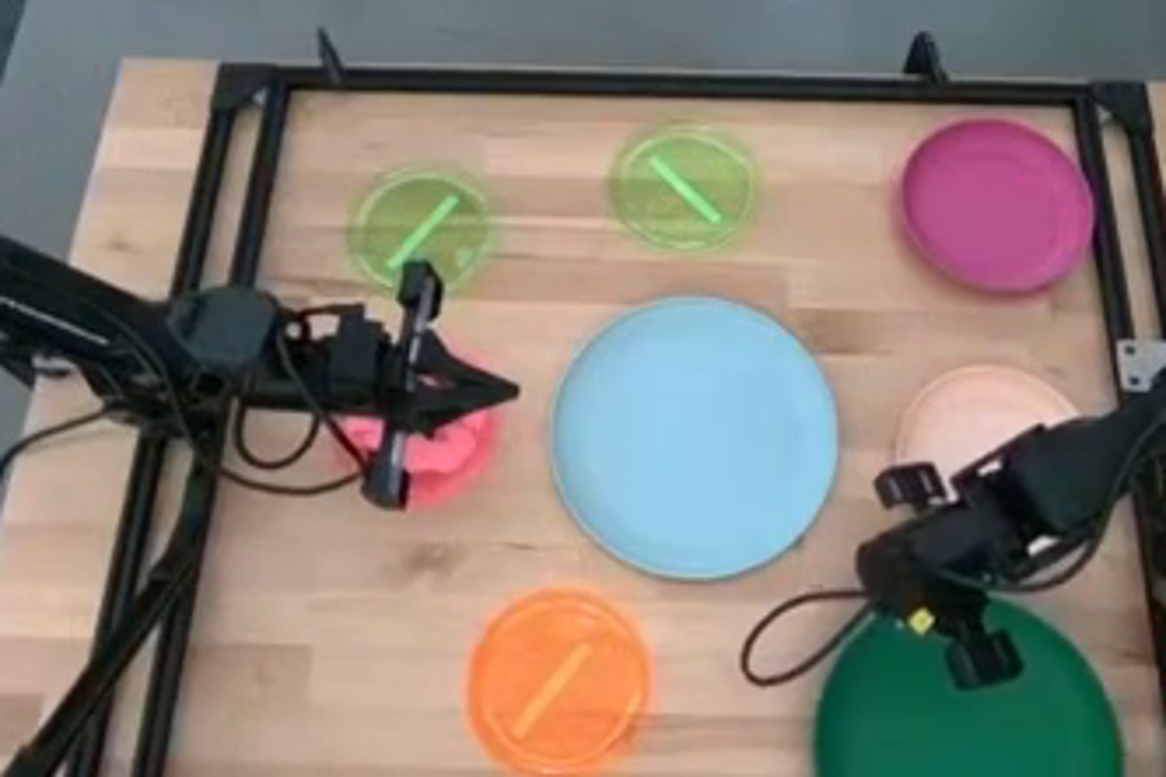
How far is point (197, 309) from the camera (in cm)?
76.3
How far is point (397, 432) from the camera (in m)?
0.82
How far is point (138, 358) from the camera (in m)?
0.81
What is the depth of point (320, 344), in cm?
82.9
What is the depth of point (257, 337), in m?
0.75
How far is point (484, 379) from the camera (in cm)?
82.2
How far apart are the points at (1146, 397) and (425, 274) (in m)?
0.51
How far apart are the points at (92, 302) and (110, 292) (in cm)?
1.4
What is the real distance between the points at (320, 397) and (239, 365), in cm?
7.0
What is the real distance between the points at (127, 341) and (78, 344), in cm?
10.1
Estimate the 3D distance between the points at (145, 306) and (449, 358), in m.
0.23
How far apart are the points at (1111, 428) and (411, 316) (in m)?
0.50
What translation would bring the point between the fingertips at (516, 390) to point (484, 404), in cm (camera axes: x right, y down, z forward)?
-2.4, 1.1, 0.1
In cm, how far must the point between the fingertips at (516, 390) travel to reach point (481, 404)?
2.8
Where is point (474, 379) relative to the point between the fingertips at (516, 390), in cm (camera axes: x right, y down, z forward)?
-3.1, -0.8, -0.4
